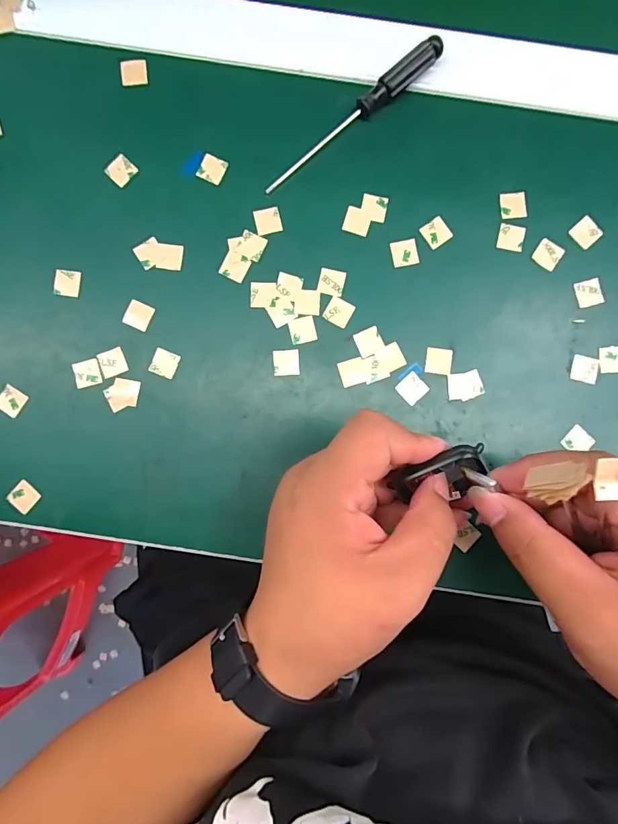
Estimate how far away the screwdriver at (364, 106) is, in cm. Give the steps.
Opposite edges: (269, 194), (440, 36)
Real size across the view ≈ 14.0 cm
Size in pixels = sqrt((440 - 269)^2 + (194 - 36)^2) = 233 px
Focal length ≈ 430 px
Depth = focal length * real size / size in pixels = 430 * 14.0 / 233 = 25.8 cm
